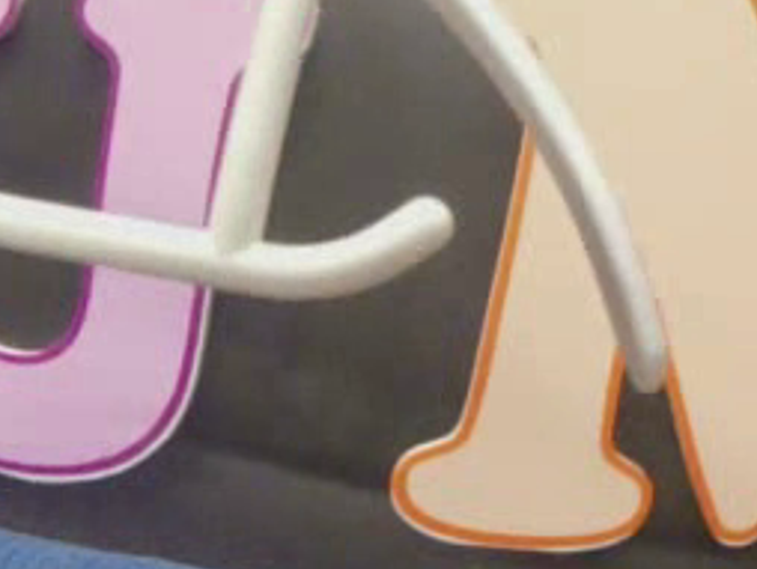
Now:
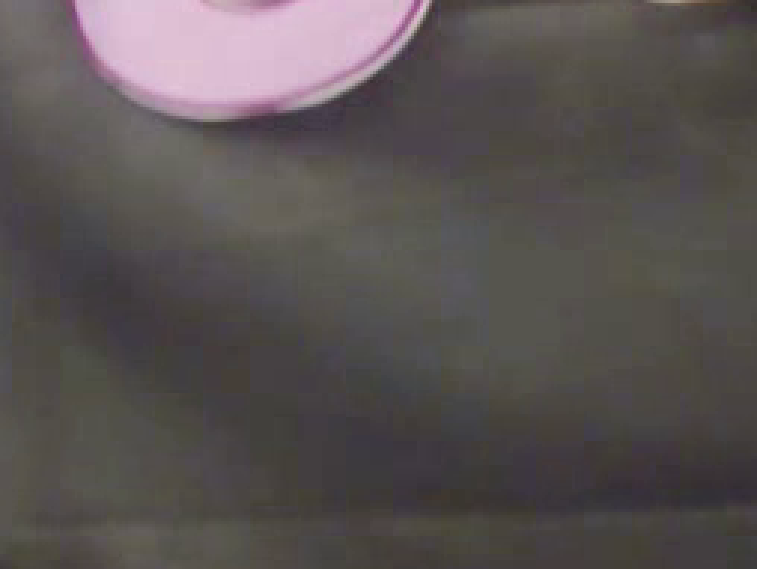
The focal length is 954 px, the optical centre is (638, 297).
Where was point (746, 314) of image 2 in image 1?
out of view
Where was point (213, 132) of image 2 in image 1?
out of view
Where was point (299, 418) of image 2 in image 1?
out of view
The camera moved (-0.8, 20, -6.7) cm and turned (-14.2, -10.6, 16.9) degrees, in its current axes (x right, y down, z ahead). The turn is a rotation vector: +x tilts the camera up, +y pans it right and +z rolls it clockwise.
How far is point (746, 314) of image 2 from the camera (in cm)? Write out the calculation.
In image 1: out of view, so can't triangulate
Depth ≈ 54.0 cm
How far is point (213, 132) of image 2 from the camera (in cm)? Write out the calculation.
In image 1: out of view, so can't triangulate
Depth ≈ 51.8 cm
